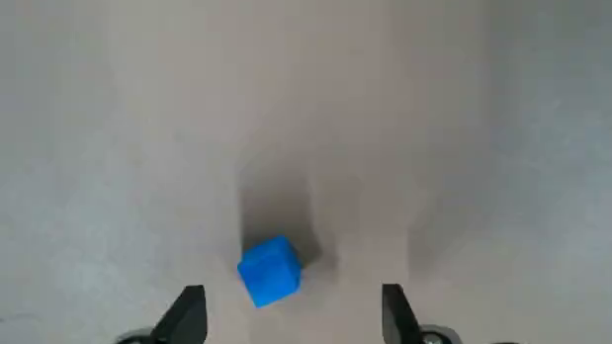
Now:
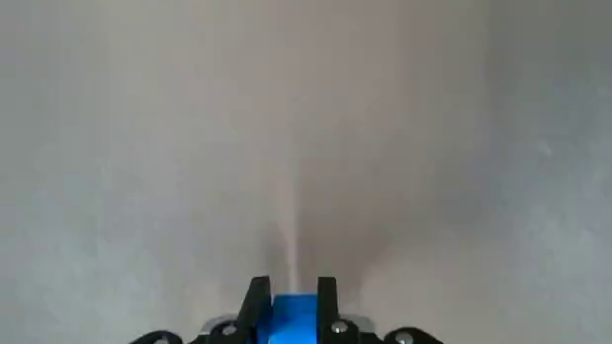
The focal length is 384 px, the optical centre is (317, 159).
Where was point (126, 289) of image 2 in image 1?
[85, 178]
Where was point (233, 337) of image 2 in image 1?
on the gripper
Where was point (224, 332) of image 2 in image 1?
on the gripper
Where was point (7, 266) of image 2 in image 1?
out of view
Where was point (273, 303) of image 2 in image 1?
on the gripper
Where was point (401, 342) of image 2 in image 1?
on the gripper
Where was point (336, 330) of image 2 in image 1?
on the gripper
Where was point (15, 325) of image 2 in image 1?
out of view
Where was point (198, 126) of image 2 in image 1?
out of view
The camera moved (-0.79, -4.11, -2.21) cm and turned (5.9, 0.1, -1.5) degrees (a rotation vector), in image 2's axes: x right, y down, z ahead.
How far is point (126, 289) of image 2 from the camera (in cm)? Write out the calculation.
Same point in image 1: (85, 178)
Lens distortion: small
Without the rotation = (85, 178) rotated by (-5.9, -0.1, 1.5) degrees = (81, 212)
Shift in y = 212 - 289 = -77 px
Pixels from centre = 212 - 159 = 53 px
Depth = (focal length * move down - pixels from centre * move ahead) / shift = (384 * (-4.11) - 53 * (-2.21)) / (-77) = (-1578.24 - (-117.13)) / (-77) = -1461.11 / (-77) = 19.0 cm
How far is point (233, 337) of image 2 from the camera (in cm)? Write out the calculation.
Same point in image 1: it moves with the camera, so can't triangulate
Depth by eye ≈ 10.5 cm
